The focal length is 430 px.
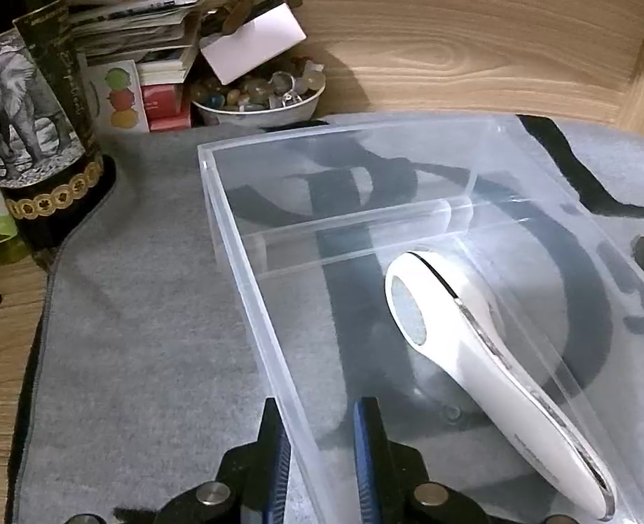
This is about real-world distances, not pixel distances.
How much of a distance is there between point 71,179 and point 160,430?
0.475ft

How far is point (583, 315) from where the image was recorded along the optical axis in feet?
0.719

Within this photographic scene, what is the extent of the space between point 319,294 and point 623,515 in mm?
193

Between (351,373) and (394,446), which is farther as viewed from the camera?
(351,373)

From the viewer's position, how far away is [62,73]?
0.580ft

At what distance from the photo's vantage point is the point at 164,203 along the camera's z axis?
0.857 ft

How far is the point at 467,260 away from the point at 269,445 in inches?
7.54

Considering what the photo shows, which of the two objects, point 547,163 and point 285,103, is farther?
point 547,163

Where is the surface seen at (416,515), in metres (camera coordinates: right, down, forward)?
(0.018, 0.048, 0.070)

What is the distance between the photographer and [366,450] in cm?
9.1

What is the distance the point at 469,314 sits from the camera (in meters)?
0.169

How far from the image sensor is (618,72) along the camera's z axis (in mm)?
409

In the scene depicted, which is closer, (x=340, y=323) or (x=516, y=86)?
(x=340, y=323)

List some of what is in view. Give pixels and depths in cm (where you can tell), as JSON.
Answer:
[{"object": "clear plastic bin", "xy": [463, 185]}, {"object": "grey mat", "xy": [141, 284], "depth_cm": 22.4}]

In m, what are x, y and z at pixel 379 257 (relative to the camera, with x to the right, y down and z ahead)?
(0.033, -0.003, 0.245)

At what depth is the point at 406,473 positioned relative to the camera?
0.084m

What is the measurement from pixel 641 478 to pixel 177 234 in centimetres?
29.1

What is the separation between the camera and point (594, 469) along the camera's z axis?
0.128 meters
